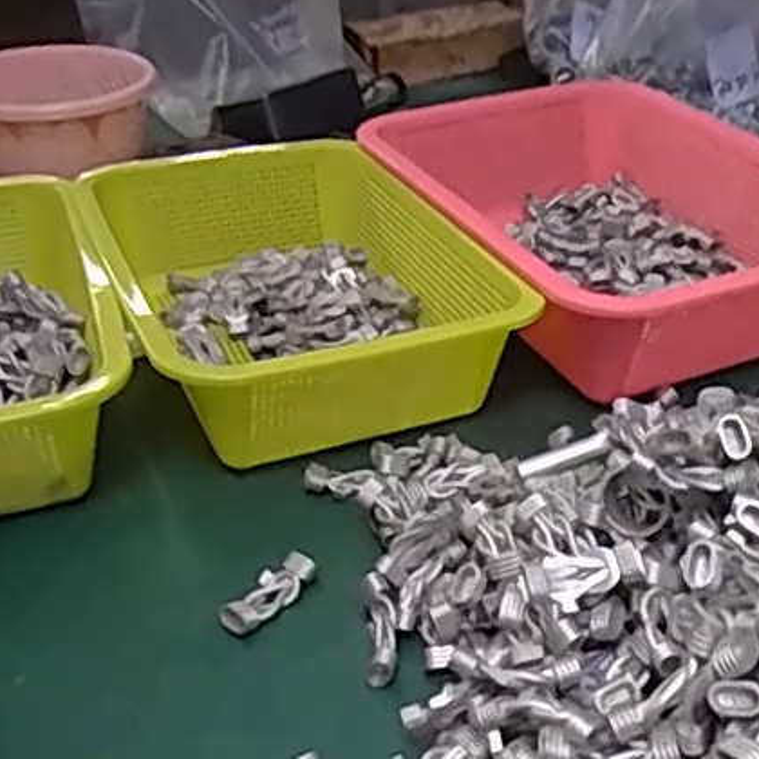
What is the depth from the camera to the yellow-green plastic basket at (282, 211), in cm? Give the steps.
Edge pixels: (120, 305), (543, 305)
True size across the line of sight: about 23.6 cm
Size in the image = 543 - 120 = 423 px
Focal length: about 1060 px
Distance = focal length * true size / size in the image = 1060 * 23.6 / 423 = 59.1 cm
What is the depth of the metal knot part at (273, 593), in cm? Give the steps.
Edge pixels: (228, 632), (311, 558)
True size across the line of sight: about 4.6 cm
Size in the image = sqrt((311 - 228)^2 + (632 - 558)^2) = 111 px
Distance = focal length * true size / size in the image = 1060 * 4.6 / 111 = 43.9 cm
